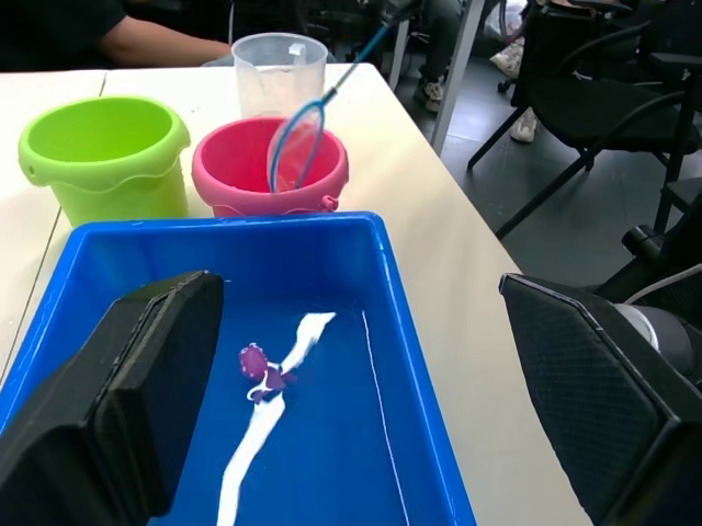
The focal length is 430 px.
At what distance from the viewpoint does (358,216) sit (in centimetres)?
27.9

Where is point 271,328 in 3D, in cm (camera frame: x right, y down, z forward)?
(-5.3, 4.2, 28.5)

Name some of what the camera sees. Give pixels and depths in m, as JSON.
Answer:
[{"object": "tub", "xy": [362, 236], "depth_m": 0.282}]

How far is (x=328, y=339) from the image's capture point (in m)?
0.280

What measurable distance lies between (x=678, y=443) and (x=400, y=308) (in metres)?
0.177

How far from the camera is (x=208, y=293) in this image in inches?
3.40

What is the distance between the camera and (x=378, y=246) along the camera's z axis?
26.4cm

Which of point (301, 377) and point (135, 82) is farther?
point (135, 82)

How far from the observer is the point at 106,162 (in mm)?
285

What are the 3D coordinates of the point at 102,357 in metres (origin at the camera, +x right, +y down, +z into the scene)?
(-0.034, 0.013, 0.059)

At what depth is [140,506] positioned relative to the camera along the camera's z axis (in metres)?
0.062

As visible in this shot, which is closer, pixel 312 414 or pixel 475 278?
pixel 312 414

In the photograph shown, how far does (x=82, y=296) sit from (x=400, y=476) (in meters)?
0.202

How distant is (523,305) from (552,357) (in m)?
0.011

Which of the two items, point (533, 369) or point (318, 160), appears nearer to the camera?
point (533, 369)

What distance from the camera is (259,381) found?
0.843 feet

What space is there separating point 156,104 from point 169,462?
0.343 m

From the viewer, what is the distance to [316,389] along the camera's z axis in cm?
25.4
